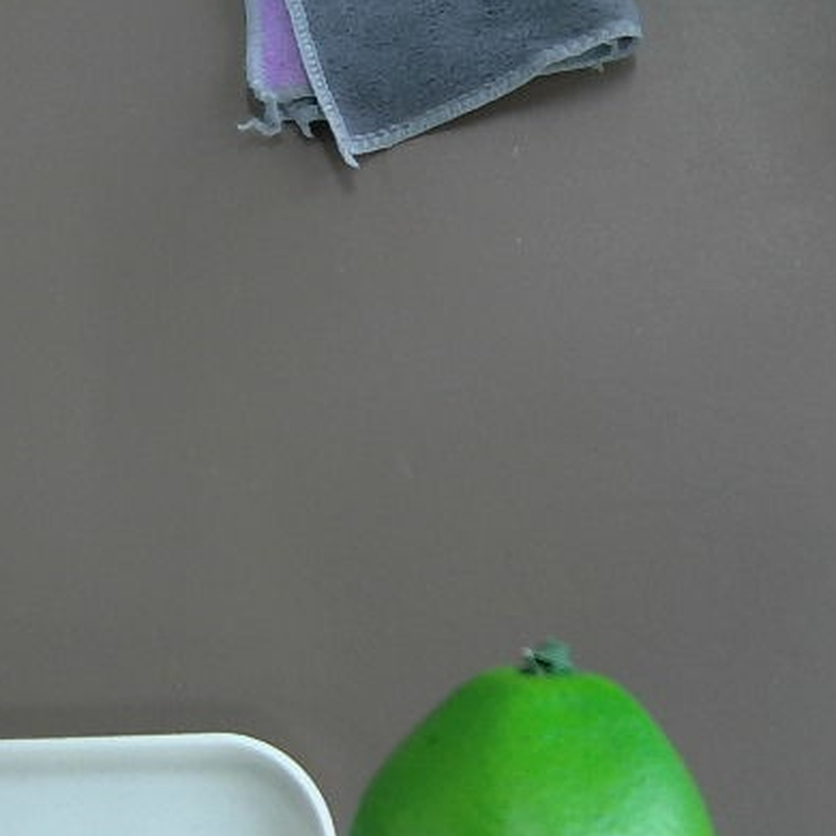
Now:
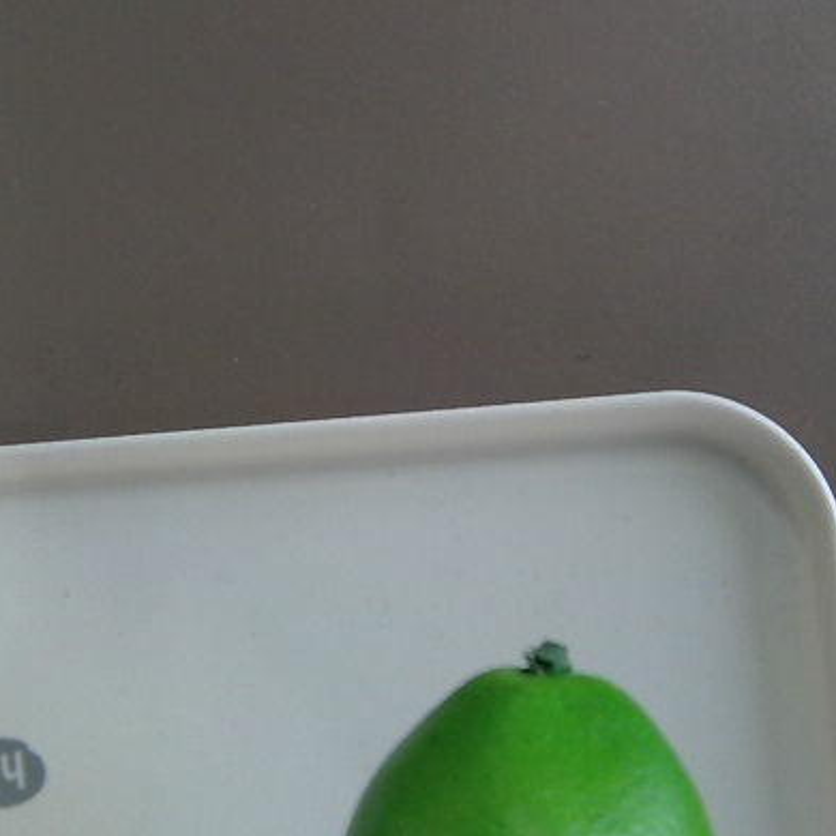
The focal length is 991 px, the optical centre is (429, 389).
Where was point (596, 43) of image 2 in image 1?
[218, 421]
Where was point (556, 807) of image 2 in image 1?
moved
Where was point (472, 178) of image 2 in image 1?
[113, 528]
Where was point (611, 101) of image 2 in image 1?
[224, 471]
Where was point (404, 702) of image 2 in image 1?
out of view
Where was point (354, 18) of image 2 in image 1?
[37, 383]
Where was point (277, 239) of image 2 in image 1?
out of view
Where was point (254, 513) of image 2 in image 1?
out of view
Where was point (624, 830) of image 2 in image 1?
moved
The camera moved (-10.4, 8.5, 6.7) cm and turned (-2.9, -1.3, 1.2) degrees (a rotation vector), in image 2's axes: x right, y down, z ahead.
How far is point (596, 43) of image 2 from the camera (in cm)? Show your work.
In image 1: (218, 421)
Lens distortion: small
With the camera's turn undone = (218, 421) rotated by (2.9, 1.3, -1.2) degrees = (242, 375)
Disparity in x = 242 - 596 = -354 px
Pixels from centre = 242 - 429 = -187 px
Depth = (focal length · move right - pixels from centre · move ahead) / disparity = (991 · (-10.4) - (-187) · 6.7) / (-354) = (-10306.4 - (-1252.9)) / (-354) = -9053.5 / (-354) = 25.6 cm
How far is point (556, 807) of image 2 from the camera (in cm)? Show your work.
In image 1: it moved, so can't triangulate
Estimated depth ≈ 11.6 cm
